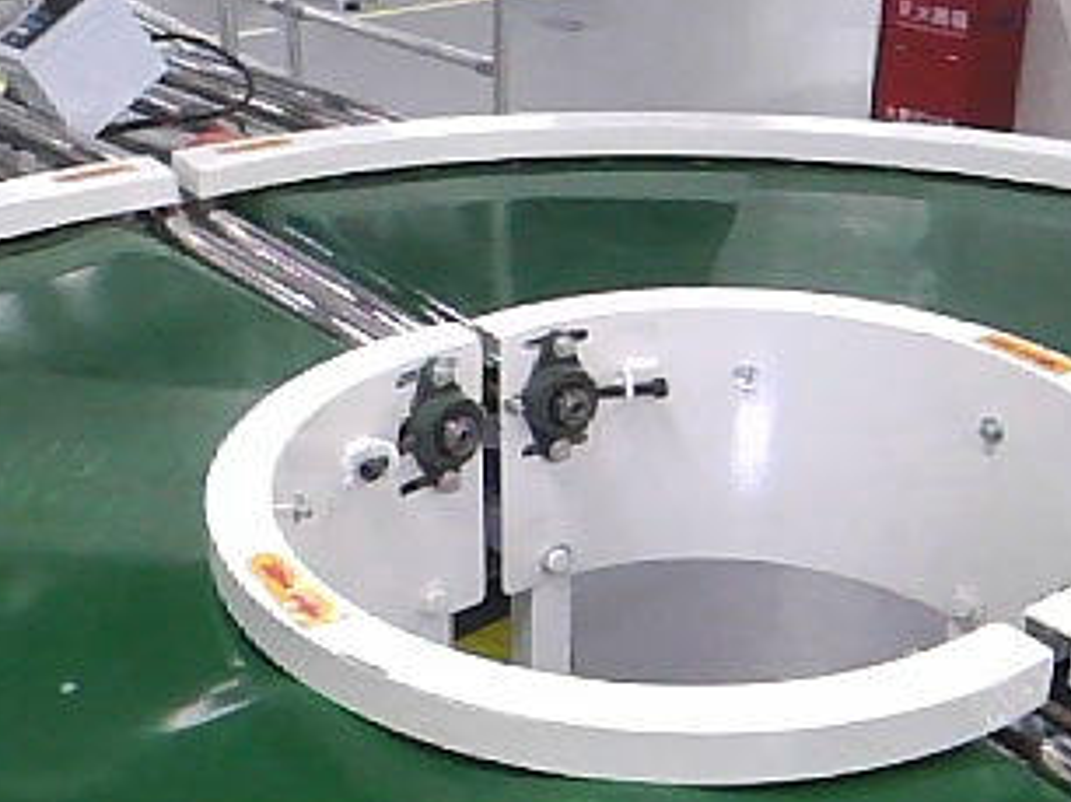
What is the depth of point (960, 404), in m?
1.293
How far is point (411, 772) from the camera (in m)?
0.879
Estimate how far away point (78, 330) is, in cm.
140.8
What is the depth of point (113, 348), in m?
1.390
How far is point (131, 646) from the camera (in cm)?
98.6
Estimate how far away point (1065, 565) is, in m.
1.232
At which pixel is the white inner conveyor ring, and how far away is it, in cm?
(624, 534), 142.7 cm
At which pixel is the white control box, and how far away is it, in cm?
(85, 61), 206.1 cm
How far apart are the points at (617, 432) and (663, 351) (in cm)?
7.7
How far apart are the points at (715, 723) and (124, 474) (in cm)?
50.4
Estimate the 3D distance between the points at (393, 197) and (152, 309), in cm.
41.5
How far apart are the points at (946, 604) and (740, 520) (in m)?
0.182
